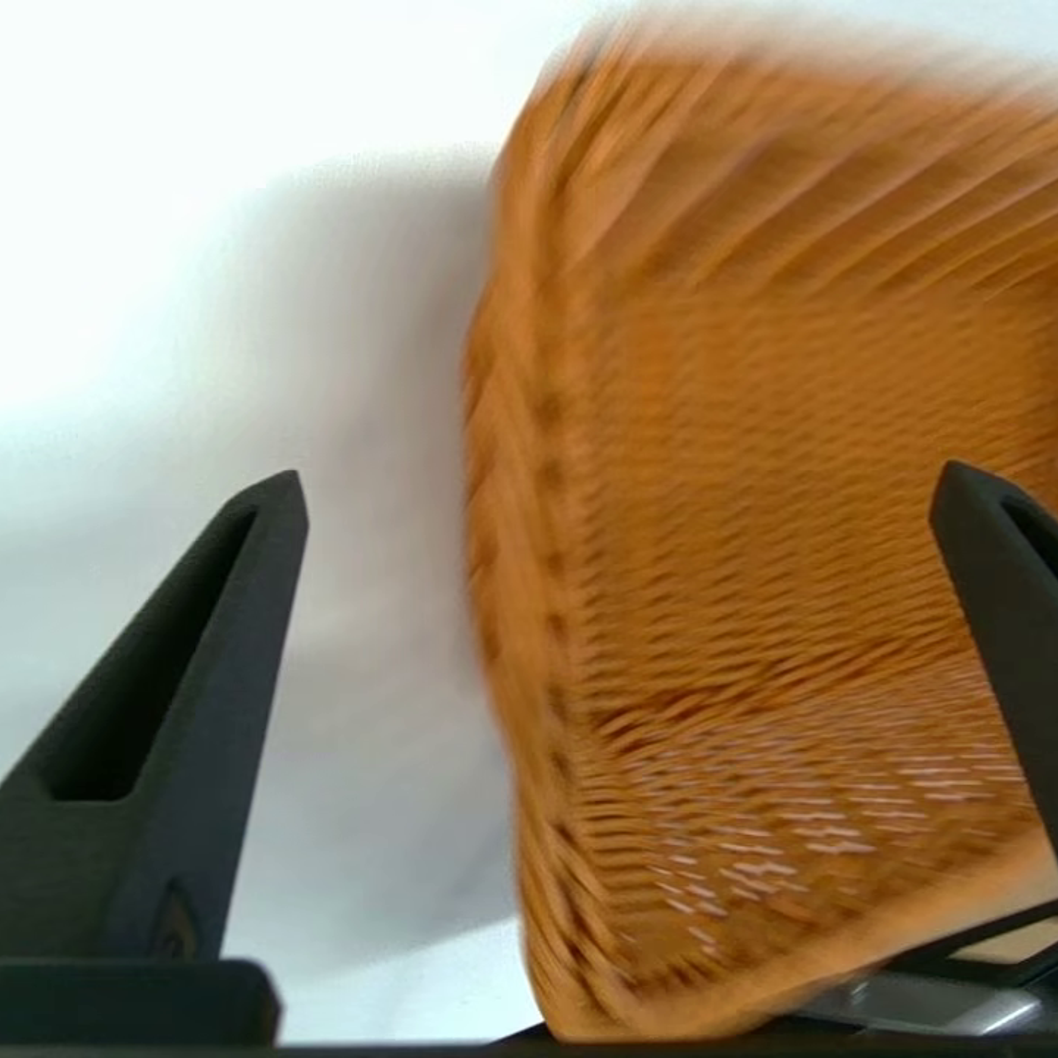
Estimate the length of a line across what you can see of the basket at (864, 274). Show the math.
Physical span ≈ 20.8 cm
Edge pixels: (820, 985), (917, 69)
Span in the image = √((917 − 820)² + (985 − 69)²) = 921 px
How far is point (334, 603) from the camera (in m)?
0.247
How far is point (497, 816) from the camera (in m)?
0.284
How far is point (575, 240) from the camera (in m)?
0.169
